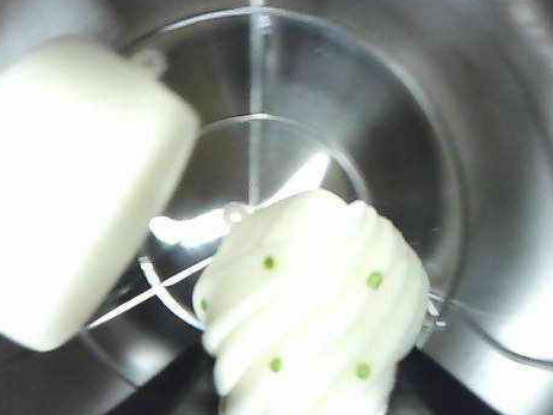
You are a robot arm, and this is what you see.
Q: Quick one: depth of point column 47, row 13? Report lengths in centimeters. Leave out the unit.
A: 12.3
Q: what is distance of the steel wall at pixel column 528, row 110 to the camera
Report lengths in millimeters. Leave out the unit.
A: 128
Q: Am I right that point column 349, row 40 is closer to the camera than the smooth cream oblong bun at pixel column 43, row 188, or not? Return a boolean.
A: false
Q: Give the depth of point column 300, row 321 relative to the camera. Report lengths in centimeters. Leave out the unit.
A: 10.0
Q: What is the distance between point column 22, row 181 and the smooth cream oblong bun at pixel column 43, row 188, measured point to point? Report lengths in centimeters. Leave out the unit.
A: 0.4
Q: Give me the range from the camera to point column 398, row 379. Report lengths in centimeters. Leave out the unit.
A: 10.0
